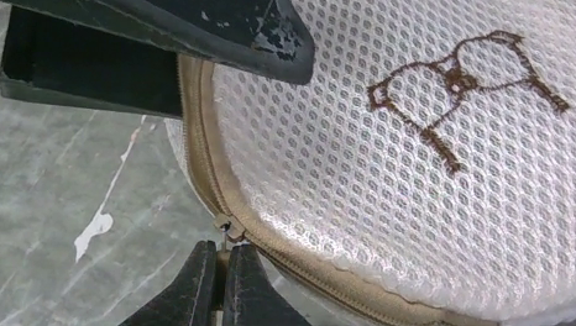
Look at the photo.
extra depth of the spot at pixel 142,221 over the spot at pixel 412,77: 13.4 cm
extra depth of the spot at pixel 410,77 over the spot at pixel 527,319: 2.3 cm
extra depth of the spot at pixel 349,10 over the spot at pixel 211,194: 3.1 cm
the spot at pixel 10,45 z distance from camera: 15.8 cm
